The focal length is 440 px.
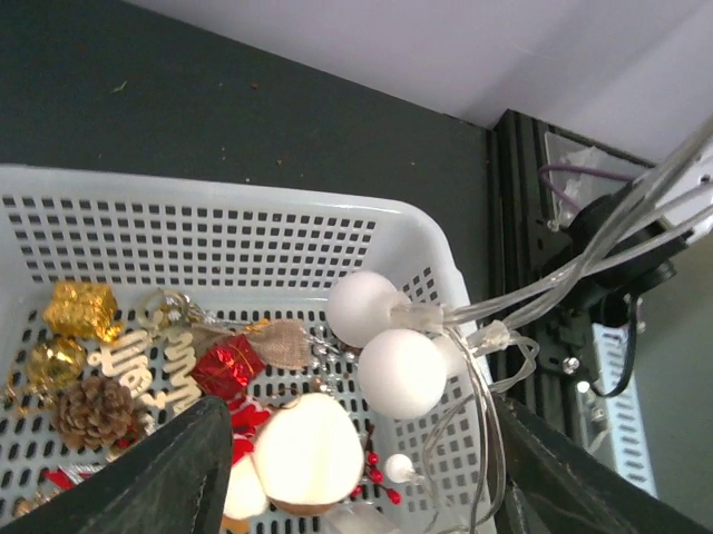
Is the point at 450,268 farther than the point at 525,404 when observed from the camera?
No

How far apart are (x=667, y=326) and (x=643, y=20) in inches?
14.68

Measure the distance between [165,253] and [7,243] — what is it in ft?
0.320

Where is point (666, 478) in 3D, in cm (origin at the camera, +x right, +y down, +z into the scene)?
(28.9, 19.6, 40.5)

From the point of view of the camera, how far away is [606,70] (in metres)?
0.587

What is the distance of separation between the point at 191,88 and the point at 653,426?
604 millimetres

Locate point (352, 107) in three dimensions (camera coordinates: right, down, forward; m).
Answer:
(-0.007, -0.206, 0.554)

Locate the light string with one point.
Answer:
(399,372)

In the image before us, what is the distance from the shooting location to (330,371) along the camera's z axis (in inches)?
14.17

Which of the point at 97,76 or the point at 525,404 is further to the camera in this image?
the point at 97,76

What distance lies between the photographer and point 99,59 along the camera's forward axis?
471 millimetres

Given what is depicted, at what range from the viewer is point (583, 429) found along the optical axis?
40.5cm

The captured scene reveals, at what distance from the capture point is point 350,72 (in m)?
0.616

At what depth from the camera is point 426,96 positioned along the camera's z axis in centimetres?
64.1

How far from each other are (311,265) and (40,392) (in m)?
0.206

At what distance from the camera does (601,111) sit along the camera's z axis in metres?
0.642

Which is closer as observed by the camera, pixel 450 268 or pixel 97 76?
pixel 450 268

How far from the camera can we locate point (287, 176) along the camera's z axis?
464 mm
